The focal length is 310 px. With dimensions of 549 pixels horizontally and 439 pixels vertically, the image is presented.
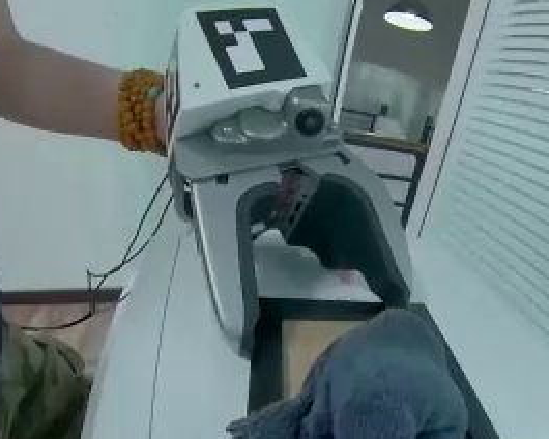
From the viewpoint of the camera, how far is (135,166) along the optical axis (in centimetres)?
141.4

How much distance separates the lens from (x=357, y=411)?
8.4 cm

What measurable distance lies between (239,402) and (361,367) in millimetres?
69

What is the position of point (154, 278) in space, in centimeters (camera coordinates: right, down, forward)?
(-8.7, 4.0, 22.5)

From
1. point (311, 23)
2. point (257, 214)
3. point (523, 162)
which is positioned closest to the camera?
point (257, 214)

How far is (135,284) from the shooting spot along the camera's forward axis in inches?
8.58

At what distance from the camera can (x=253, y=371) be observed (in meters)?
0.138

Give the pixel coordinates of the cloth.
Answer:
(369,429)

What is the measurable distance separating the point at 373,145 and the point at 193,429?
1.725 metres

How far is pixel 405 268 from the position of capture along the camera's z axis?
171 mm

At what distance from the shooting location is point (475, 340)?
0.174 metres

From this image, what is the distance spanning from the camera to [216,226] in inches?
6.32

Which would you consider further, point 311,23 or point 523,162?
point 311,23

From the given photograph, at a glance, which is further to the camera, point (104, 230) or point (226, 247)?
point (104, 230)

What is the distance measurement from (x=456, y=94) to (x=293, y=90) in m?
0.515

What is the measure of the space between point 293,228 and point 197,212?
0.102 metres

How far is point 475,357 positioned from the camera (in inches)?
6.25

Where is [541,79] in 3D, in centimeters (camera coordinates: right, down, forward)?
(38.2, -24.0, 35.4)
